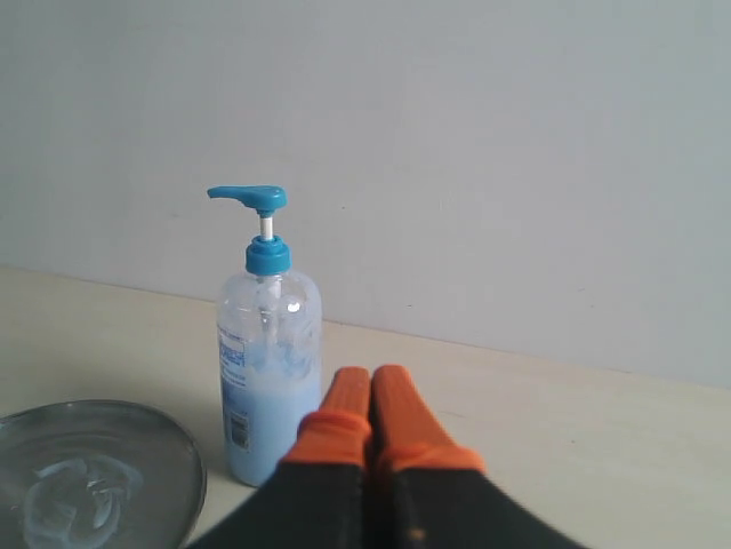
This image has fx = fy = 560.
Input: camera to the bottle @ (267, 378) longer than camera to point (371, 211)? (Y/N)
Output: N
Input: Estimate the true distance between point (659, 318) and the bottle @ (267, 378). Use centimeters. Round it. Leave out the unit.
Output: 45
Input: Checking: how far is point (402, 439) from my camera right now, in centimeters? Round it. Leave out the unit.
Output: 9
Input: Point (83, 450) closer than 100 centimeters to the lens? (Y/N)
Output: Y
